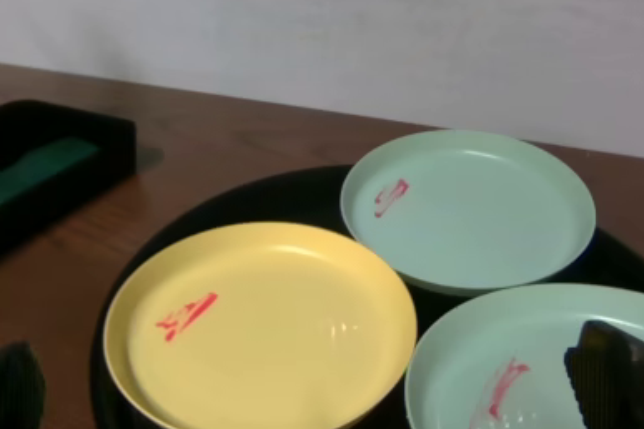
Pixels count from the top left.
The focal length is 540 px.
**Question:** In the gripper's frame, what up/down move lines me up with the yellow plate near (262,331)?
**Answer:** Down 15.5 cm

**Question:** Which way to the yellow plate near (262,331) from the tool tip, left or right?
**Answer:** left

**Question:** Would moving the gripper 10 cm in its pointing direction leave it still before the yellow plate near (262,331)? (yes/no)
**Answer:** Yes

